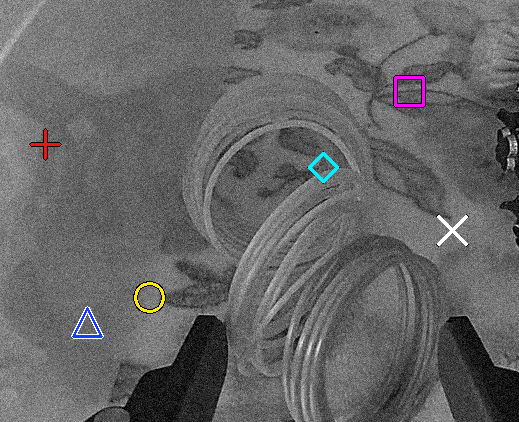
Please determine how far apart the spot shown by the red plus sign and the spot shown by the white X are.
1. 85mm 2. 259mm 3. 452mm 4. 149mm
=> 4
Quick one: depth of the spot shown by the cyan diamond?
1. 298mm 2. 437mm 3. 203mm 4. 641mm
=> 3
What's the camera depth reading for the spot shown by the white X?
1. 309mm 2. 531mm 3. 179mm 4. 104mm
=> 3
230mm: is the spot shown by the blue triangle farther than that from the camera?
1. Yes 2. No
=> 2
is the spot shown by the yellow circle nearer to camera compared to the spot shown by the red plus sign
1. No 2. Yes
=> 1
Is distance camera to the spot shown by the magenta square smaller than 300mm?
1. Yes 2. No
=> 1
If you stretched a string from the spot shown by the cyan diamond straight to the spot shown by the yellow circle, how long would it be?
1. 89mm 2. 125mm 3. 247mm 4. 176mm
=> 1
